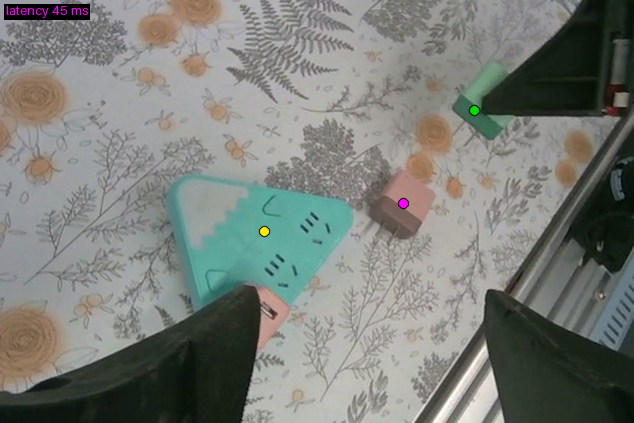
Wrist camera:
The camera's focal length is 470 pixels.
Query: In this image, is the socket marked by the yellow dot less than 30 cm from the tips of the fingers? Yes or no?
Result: yes
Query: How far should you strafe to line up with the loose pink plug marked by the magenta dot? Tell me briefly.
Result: 2.8 cm to the right, more or less.
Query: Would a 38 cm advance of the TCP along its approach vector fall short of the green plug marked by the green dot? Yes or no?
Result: no
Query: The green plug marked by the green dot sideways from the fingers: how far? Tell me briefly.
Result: Estimate: 7.7 cm to the right.
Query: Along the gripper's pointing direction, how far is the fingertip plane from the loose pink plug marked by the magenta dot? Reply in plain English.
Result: The loose pink plug marked by the magenta dot: 19.5 cm.
